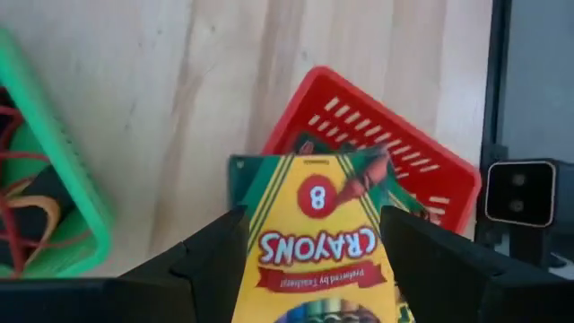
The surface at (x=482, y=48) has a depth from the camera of 0.236 m.
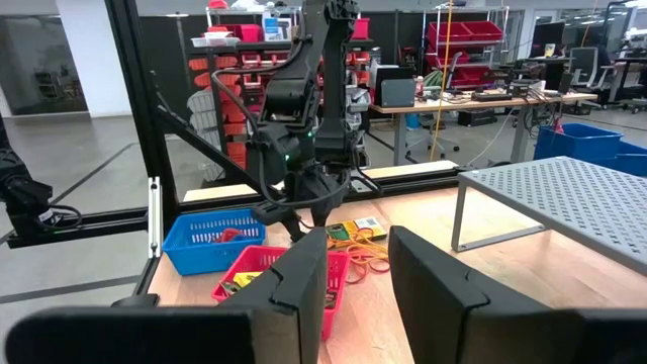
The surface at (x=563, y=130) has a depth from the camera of 3.072 m.
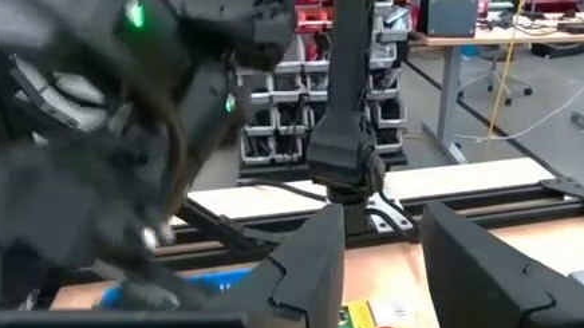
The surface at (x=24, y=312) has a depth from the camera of 0.039 m.
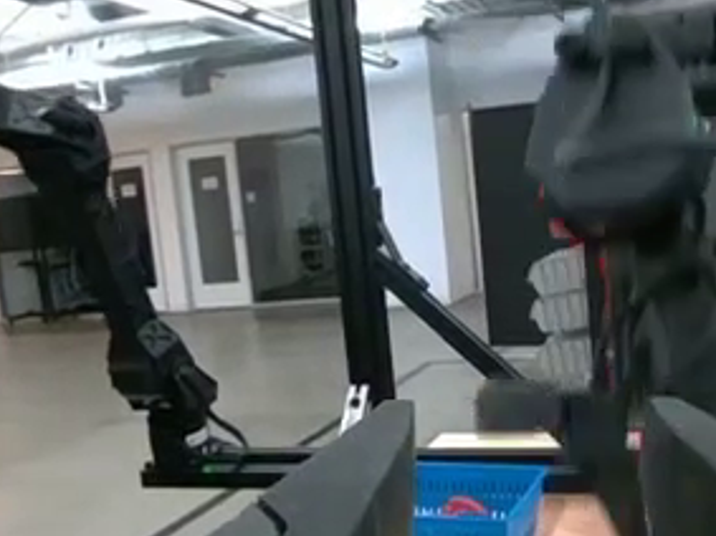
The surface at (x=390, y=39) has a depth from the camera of 5.023 m.
